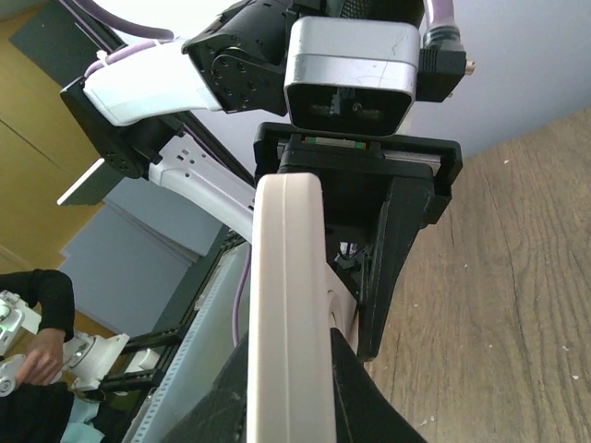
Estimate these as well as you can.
### Does the camera see point (64, 210) from a shorter distance than point (219, 287)? Answer yes or no.
no

### I wonder if point (112, 288) is further away from the camera than point (369, 29). Answer yes or no.
yes

### How long would a straight line from point (352, 382) to point (369, 29) be in mm?
Close to 101 mm.

### Which is the more faraway one, point (570, 65) or point (141, 269)?
Point (141, 269) is deeper.

### What's the distance from my viewpoint to point (352, 382) in mm?
Maybe 66 mm.

### Report the point-to-point distance between point (219, 287) and point (570, 65). (in mm)
Best guess: 806 mm.

